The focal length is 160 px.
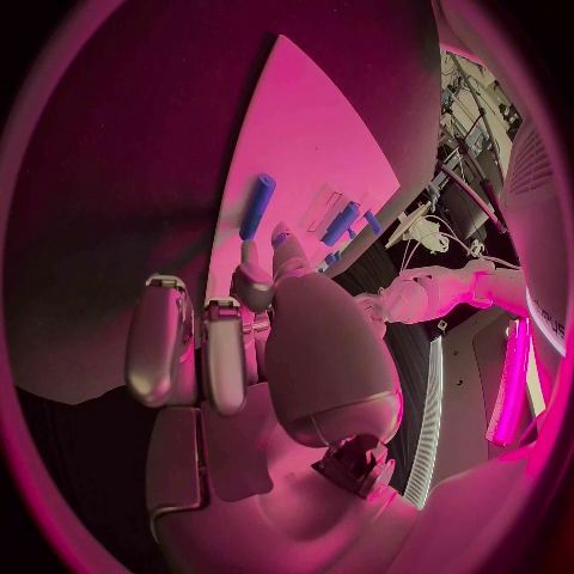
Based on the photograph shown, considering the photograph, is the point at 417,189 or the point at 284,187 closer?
the point at 284,187

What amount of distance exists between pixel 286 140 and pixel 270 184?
0.03 m

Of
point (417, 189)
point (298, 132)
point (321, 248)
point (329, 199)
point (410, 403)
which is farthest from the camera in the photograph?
point (410, 403)

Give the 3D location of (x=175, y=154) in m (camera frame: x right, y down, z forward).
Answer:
(-0.060, -0.059, 0.067)

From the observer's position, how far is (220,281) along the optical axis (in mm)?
195

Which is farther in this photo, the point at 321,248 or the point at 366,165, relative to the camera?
the point at 321,248

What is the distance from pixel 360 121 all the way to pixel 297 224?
11.8cm

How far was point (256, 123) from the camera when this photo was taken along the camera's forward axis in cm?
7.8

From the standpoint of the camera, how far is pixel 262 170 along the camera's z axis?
0.353 feet

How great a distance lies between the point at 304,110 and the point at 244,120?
0.138 feet

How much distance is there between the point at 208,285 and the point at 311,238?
16.3cm

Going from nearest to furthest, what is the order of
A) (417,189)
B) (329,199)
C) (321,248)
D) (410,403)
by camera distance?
1. (329,199)
2. (321,248)
3. (417,189)
4. (410,403)

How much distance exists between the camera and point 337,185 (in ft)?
0.57

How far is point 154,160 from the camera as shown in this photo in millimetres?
61

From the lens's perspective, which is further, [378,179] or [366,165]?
[378,179]

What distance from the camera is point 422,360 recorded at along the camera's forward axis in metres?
1.75

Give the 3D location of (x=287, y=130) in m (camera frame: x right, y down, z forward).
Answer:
(0.003, -0.086, 0.091)

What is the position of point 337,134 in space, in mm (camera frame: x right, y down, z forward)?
(48, -107, 113)

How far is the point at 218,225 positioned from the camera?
0.12m

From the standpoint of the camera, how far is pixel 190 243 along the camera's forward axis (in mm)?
124

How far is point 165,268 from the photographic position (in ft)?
0.41

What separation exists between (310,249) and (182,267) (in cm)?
20.9

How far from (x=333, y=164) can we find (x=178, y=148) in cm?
13.7
